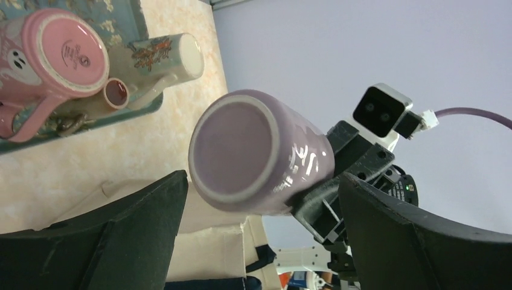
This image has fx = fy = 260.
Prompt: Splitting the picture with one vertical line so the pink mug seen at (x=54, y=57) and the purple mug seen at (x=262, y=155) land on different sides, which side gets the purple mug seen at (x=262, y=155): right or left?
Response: right

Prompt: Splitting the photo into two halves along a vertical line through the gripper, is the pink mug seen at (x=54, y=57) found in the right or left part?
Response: left

